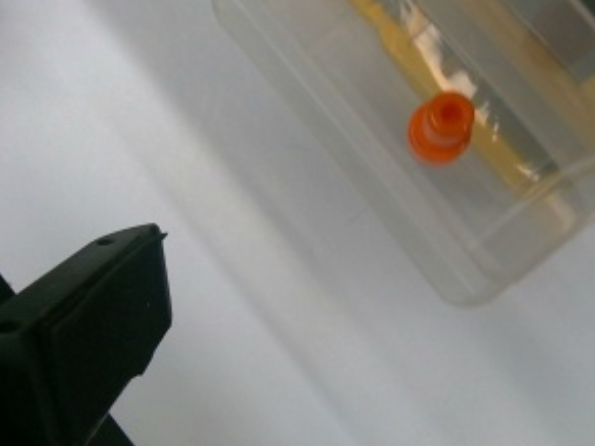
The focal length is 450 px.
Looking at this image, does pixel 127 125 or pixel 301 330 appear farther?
pixel 127 125

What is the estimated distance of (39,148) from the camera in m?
0.345

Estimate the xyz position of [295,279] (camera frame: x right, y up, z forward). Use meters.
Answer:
(0.000, -0.040, 0.316)

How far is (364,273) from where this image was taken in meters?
0.310

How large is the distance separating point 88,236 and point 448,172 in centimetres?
26.1

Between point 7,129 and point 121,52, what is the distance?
3.95 inches

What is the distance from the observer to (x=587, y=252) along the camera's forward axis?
11.38 inches

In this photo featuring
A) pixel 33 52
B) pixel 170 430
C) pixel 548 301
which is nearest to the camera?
pixel 548 301

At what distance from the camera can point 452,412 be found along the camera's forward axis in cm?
29.5

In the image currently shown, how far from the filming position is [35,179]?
0.343 metres

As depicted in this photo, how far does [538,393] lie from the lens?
0.944 feet

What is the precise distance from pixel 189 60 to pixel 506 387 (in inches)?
12.80

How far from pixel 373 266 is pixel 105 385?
9.85 inches

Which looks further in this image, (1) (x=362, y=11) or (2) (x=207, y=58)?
(2) (x=207, y=58)

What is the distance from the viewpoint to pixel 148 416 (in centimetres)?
32.1

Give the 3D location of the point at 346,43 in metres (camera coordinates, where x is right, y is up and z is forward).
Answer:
(0.036, 0.131, 0.323)

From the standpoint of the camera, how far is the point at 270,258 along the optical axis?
319mm
